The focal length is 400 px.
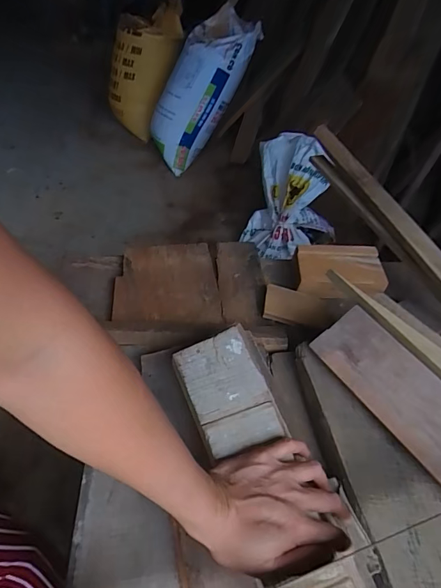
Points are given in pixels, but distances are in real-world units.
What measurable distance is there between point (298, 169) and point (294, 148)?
0.124m

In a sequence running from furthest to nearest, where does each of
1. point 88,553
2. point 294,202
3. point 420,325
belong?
point 294,202, point 420,325, point 88,553

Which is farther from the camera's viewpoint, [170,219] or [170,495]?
[170,219]

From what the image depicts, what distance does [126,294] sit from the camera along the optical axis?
0.631 m

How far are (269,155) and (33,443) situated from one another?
1.295m

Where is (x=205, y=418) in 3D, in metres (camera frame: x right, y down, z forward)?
(-0.016, 0.130, 0.420)

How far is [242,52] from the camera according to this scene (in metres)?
1.898

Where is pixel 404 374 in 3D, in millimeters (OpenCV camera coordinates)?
(218, 96, 476)

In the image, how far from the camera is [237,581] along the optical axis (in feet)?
1.188

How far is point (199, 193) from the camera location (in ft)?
6.092

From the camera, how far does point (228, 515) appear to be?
0.334 m

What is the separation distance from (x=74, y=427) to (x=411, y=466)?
1.286 feet

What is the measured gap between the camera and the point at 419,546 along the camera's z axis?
40.3 centimetres

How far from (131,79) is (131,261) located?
1.850 meters

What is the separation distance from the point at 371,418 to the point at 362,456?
48 mm

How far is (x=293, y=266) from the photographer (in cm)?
69.0

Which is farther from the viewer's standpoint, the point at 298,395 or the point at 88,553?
the point at 298,395

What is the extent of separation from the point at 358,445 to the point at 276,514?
166 mm

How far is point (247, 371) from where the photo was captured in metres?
0.462

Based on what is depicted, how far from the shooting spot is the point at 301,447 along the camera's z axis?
1.340 ft

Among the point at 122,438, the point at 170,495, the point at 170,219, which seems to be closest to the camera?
the point at 122,438

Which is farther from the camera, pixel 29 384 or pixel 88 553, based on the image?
pixel 88 553

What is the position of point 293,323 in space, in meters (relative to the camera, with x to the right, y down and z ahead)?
(0.113, 0.046, 0.618)
